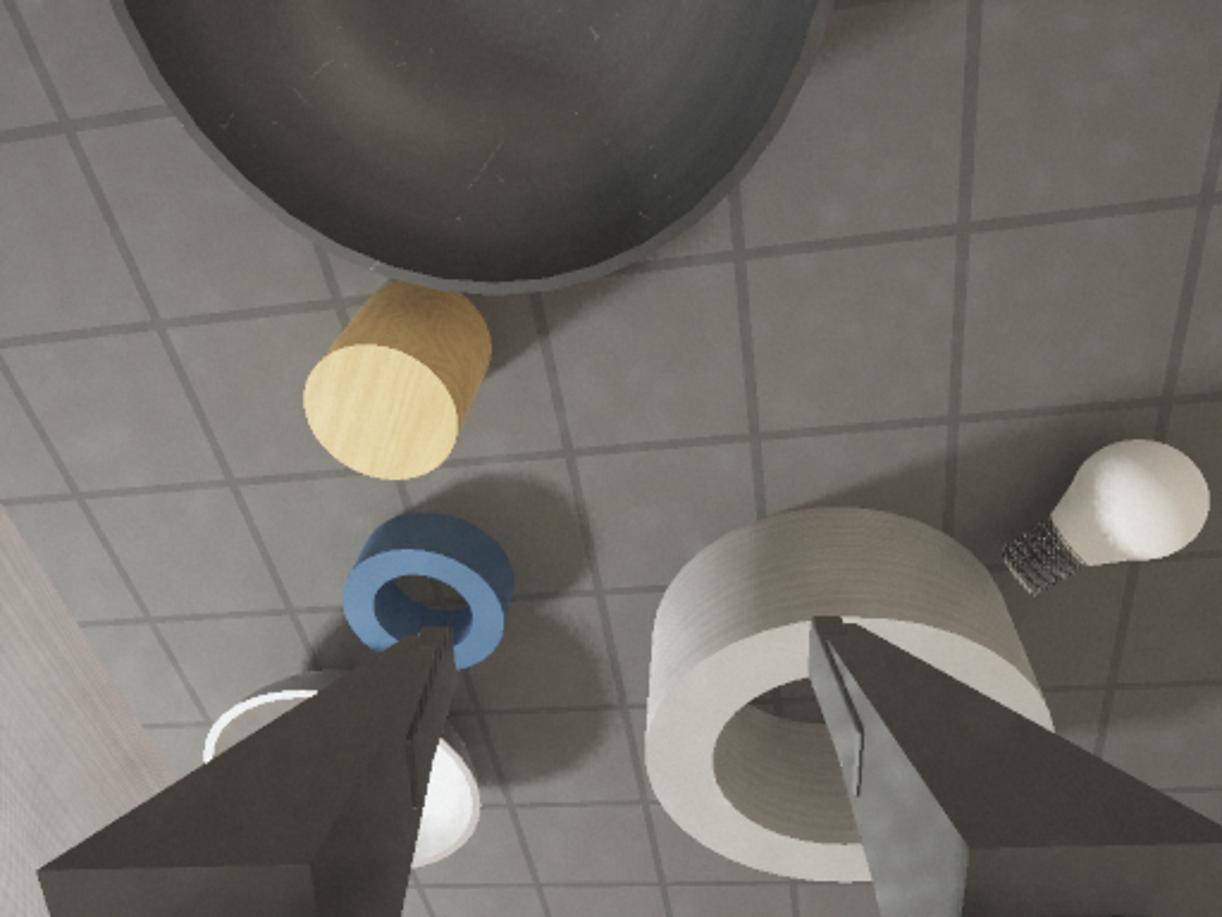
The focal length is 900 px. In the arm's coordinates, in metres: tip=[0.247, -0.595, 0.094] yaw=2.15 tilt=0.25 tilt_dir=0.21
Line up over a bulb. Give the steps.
Bulb: pixel (1113, 514)
Going straight down, the gripper lands at: (661, 338)
Offset right in the image: about 0.117 m
Offset up in the image: about -0.037 m
Image right, in the arm's axes = (cos(yaw), sin(yaw)) = (cos(2.15), sin(2.15)) = (-0.547, 0.837)
Image up, in the arm's axes = (-sin(yaw), cos(yaw)) = (-0.837, -0.547)
Move = offset right * image right + offset up * image up = 0.117 * (-0.547, 0.837) + (-0.037) * (-0.837, -0.547) = (-0.033, 0.118) m
Target = tip + move = (0.247, -0.595) + (-0.033, 0.118) = (0.214, -0.477) m
Distance to move = sqrt((-0.033)^2 + 0.118^2) = 0.123 m
Lined up already (within 0.02 m)? 0.123 >= 0.02, so no
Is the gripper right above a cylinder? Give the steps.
Cylinder: pixel (399, 380)
Going straight down, the gripper lands at: (661, 338)
Offset right in the image: about -0.060 m
Offset up in the image: about 0.008 m, ignoring height (the point only appears below the landing spot because of the viewpoint)
Image right, in the arm's axes = (cos(yaw), sin(yaw)) = (cos(2.15), sin(2.15)) = (-0.547, 0.837)
Image up, in the arm's axes = (-sin(yaw), cos(yaw)) = (-0.837, -0.547)
Move = offset right * image right + offset up * image up = -0.060 * (-0.547, 0.837) + 0.008 * (-0.837, -0.547) = (0.026, -0.055) m
Target = tip + move = (0.247, -0.595) + (0.026, -0.055) = (0.273, -0.650) m
Distance to move = sqrt(0.026^2 + (-0.055)^2) = 0.061 m
Lined up (within 0.02 m)? 0.061 >= 0.02, so no
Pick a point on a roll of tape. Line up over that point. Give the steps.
Roll of tape: pixel (762, 643)
Going straight down, the gripper lands at: (661, 338)
Offset right in the image: about 0.028 m
Offset up in the image: about -0.066 m
Image right, in the arm's axes = (cos(yaw), sin(yaw)) = (cos(2.15), sin(2.15)) = (-0.547, 0.837)
Image up, in the arm's axes = (-sin(yaw), cos(yaw)) = (-0.837, -0.547)
Move = offset right * image right + offset up * image up = 0.028 * (-0.547, 0.837) + (-0.066) * (-0.837, -0.547) = (0.040, 0.060) m
Target = tip + move = (0.247, -0.595) + (0.040, 0.060) = (0.287, -0.535) m
Distance to move = sqrt(0.040^2 + 0.060^2) = 0.072 m
Lined up already (within 0.02 m)? 0.072 >= 0.02, so no
